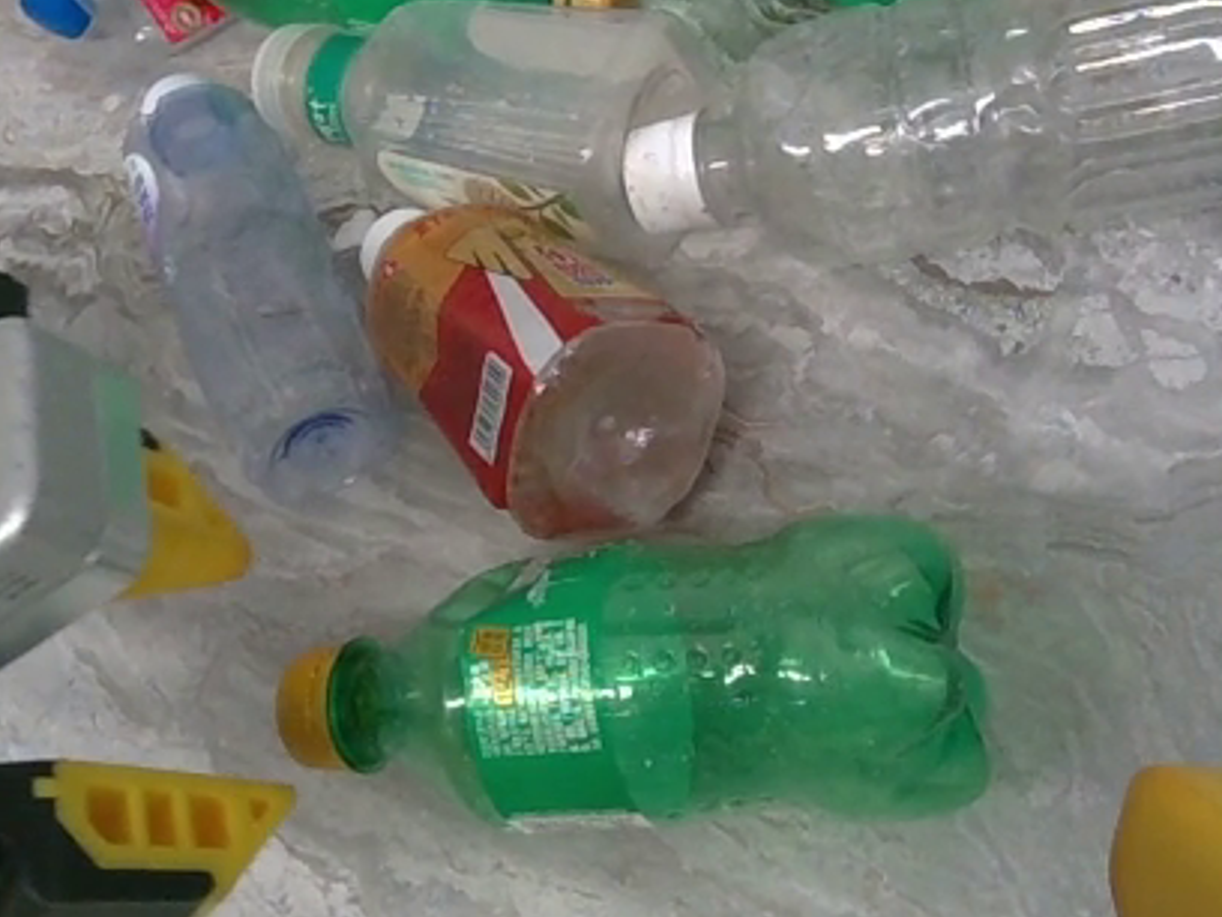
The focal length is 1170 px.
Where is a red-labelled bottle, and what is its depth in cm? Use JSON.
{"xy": [540, 376], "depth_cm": 25.9}
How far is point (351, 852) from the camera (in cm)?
30.6
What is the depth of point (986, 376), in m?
0.29
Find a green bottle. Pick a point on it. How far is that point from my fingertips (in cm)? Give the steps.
Where the fingertips would meet: pixel (541, 834), depth ≈ 9.3 cm
Green bottle: pixel (675, 675), depth ≈ 22.9 cm
Ahead = object depth − fingertip depth = 22.9 − 9.3 = 13.6 cm
Right of the fingertips ≈ 2.8 cm
Down from the fingertips ≈ 2.0 cm
Straight-line distance = √(ahead² + right² + down²) = √(13.6² + 2.8² + 2.0²) = 14.0 cm
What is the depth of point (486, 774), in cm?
24.3
